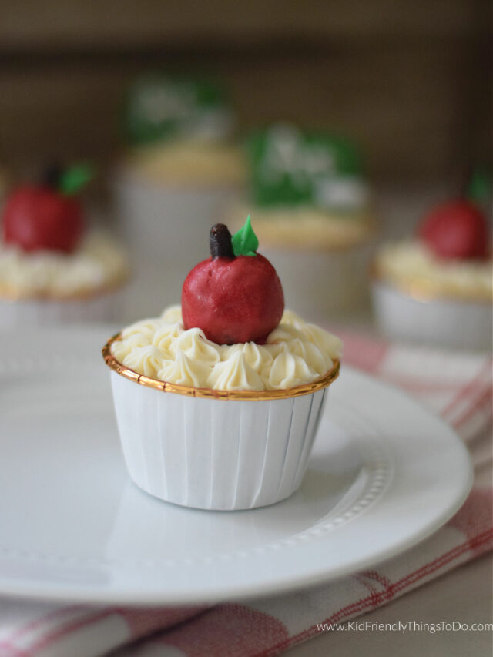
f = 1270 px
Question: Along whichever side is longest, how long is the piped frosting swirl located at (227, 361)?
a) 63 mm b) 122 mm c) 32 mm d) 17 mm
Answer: a)

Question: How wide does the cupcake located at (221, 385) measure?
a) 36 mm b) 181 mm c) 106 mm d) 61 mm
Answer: d)

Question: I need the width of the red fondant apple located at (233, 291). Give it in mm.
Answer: 28 mm

